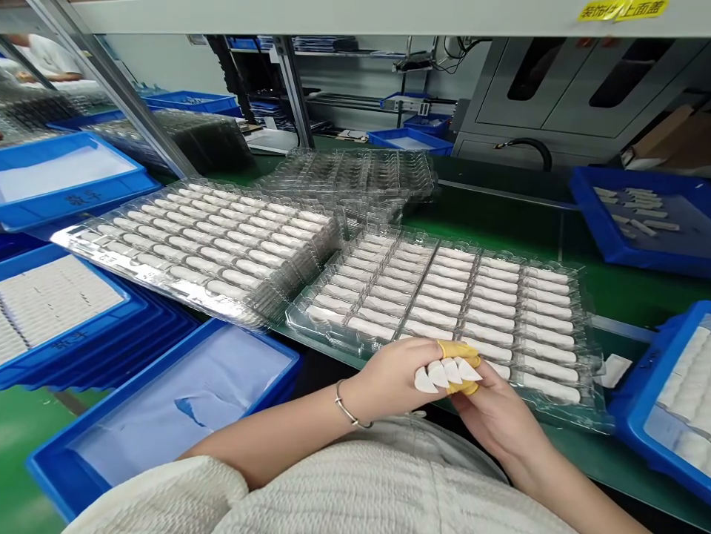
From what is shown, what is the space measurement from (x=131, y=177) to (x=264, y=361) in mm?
846

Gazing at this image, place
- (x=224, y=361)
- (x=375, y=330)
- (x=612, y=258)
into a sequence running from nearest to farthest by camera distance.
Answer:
1. (x=375, y=330)
2. (x=612, y=258)
3. (x=224, y=361)

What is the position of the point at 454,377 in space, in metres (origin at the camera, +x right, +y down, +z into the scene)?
(0.091, 0.134, 0.206)

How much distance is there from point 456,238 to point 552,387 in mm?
373

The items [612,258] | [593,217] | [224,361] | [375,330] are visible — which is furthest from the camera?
[224,361]

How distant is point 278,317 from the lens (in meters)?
0.471

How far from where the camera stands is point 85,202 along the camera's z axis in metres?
0.694

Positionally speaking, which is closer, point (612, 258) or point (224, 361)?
point (612, 258)

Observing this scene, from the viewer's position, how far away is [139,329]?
2.787 ft

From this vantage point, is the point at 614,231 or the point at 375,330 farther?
the point at 614,231

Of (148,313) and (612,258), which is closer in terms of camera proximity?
(612,258)

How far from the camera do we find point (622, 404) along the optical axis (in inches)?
12.07

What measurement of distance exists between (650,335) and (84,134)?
73.67 inches

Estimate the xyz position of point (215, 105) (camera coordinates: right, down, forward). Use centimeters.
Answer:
(-89.4, -137.2, 153.7)

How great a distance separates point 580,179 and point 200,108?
2.125 meters

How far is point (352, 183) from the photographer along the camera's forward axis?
698mm

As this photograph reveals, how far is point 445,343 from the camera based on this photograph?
0.790ft

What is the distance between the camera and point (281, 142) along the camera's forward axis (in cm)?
140.4

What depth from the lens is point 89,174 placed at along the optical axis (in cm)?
86.5

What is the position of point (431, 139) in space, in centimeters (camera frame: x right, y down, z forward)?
(57.0, -125.7, 169.7)

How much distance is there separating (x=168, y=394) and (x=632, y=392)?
3.629ft

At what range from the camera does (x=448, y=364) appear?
0.213 meters

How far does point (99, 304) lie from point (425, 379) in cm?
113.5
